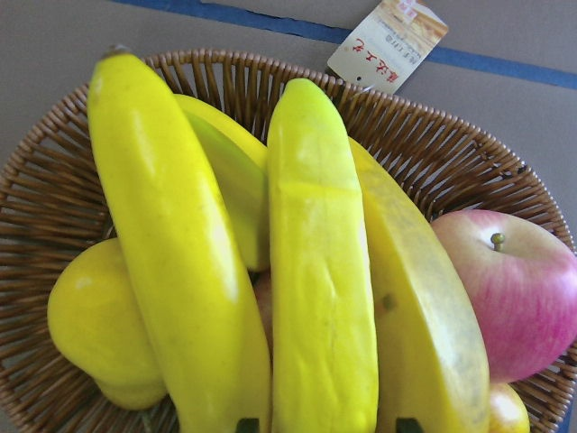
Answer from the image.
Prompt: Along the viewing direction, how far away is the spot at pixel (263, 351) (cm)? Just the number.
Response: 14.0

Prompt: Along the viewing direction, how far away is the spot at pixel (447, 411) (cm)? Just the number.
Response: 14.2

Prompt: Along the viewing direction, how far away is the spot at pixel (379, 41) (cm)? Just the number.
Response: 24.7

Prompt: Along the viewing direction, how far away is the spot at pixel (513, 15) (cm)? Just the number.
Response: 26.4

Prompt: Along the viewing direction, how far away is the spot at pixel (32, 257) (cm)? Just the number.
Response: 21.3

